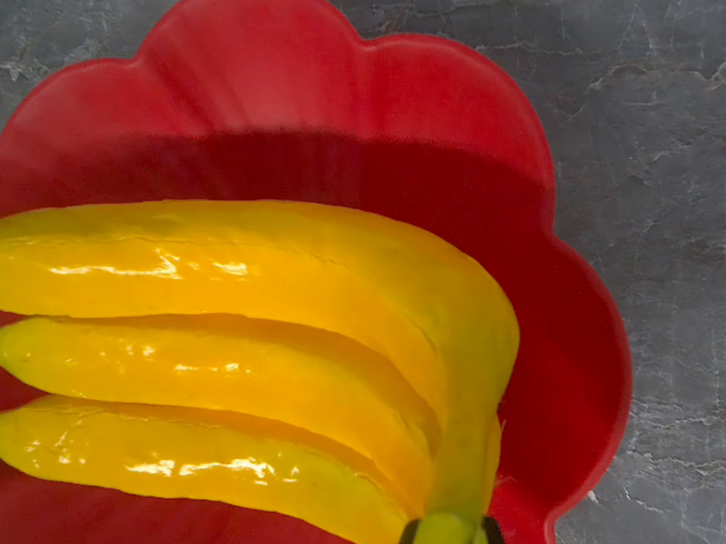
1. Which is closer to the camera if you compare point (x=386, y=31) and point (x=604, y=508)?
point (x=604, y=508)
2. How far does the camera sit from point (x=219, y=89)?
196 millimeters
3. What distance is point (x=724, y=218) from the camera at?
162 millimeters
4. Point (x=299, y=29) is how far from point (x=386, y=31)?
56 millimeters
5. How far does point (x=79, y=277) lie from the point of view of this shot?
168 millimeters
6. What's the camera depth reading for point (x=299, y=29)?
174 millimeters
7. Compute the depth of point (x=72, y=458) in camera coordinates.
176 millimeters
